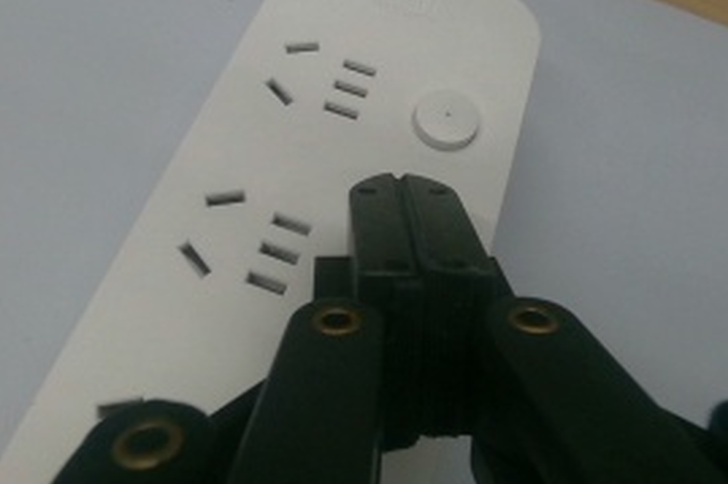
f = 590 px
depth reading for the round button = 12 cm
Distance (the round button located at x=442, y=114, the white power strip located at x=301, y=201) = 4 cm
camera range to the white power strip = 11 cm
